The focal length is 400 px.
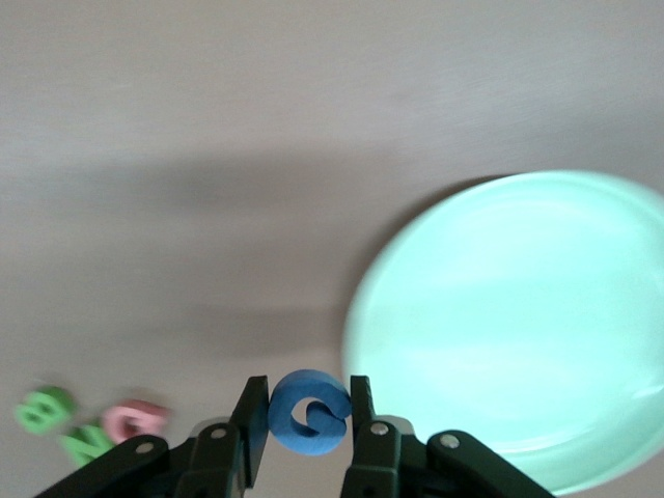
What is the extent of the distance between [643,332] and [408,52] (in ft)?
0.688

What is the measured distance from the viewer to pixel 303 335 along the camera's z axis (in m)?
0.249

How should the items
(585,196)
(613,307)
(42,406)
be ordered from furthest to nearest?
(42,406) → (613,307) → (585,196)

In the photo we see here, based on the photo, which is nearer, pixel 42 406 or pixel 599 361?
pixel 599 361

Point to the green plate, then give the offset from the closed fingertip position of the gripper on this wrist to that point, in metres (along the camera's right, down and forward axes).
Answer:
[518,323], offset (0.120, -0.017, 0.074)

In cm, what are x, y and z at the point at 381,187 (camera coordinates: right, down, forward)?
(2.6, -3.5, 22.5)

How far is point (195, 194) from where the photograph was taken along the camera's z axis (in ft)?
0.754

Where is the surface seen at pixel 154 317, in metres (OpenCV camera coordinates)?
(-0.113, 0.042, 0.250)

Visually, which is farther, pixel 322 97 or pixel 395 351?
pixel 395 351

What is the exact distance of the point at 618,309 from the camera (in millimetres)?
232

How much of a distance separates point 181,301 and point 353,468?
0.602ft

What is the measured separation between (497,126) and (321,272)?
12.7 cm

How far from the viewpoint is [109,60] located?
0.213 m

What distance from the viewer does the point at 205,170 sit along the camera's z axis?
0.742 ft

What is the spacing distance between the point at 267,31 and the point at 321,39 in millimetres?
28

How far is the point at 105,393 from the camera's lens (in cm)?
26.5

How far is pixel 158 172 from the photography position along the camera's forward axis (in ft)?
0.746

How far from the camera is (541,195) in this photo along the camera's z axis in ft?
0.695
